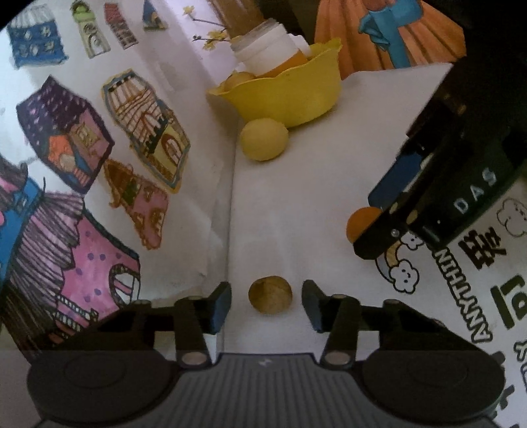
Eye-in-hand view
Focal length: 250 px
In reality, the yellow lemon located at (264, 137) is 6.0 cm wide.
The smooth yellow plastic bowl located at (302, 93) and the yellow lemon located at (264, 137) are 8.1 cm apart.
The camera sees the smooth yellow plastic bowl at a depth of 27.6 cm.
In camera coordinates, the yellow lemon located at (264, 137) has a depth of 27.9 cm.
